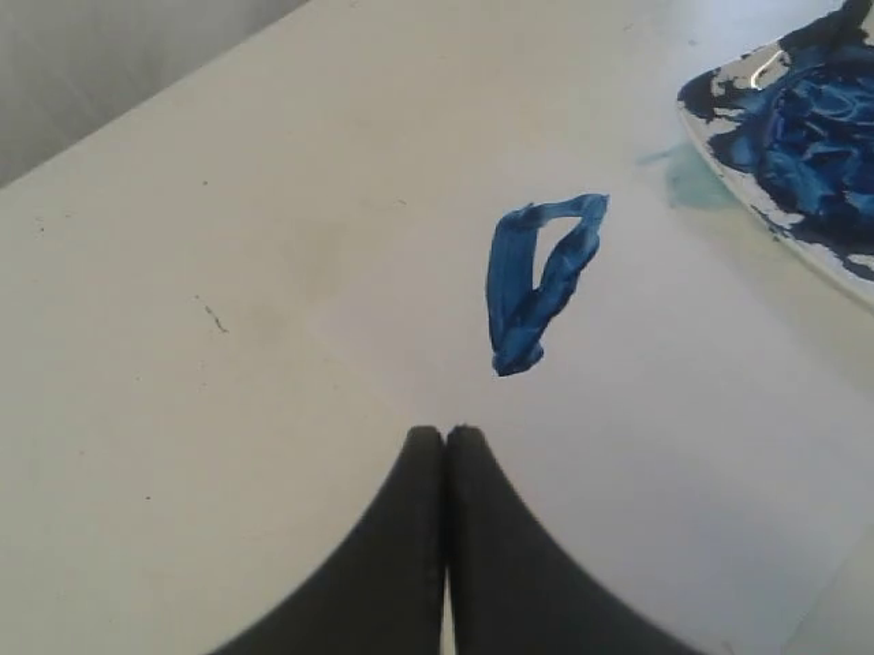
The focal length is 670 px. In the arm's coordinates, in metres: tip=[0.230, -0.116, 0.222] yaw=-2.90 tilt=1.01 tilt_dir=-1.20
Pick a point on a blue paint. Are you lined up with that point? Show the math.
Blue paint: pixel (523, 310)
Where the gripper would land, going straight down: below the picture
Error right in the picture ≈ 0.012 m
Error up in the picture ≈ 0.180 m
Picture right, in the arm's axes = (cos(yaw), sin(yaw)) = (cos(-2.90), sin(-2.90)) = (-0.971, -0.239)
Picture up, in the arm's axes = (-sin(yaw), cos(yaw)) = (0.239, -0.971)
Move = error right · picture right + error up · picture up = 0.012 · (-0.971, -0.239) + 0.180 · (0.239, -0.971) = (0.031, -0.178) m
Target = tip + move = (0.230, -0.116) + (0.031, -0.178) = (0.261, -0.294) m
Length of the move = √(0.031² + (-0.178)²) = 0.181 m
Lined up (within 0.02 m)? 0.181 ≥ 0.02, so no
